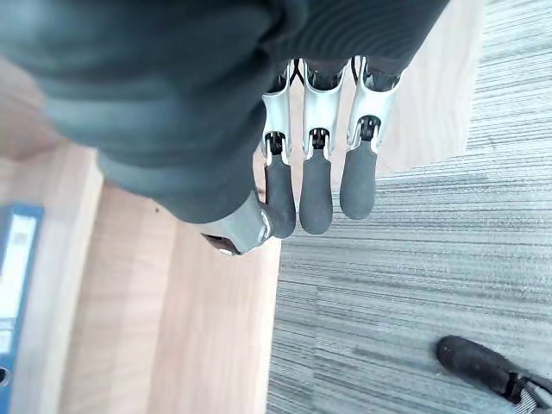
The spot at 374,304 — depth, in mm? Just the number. 595
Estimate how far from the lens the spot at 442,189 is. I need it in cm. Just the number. 57.7
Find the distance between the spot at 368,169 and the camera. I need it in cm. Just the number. 12.4
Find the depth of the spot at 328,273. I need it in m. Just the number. 0.656
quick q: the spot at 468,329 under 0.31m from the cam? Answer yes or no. No.
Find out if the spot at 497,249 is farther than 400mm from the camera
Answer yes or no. Yes.
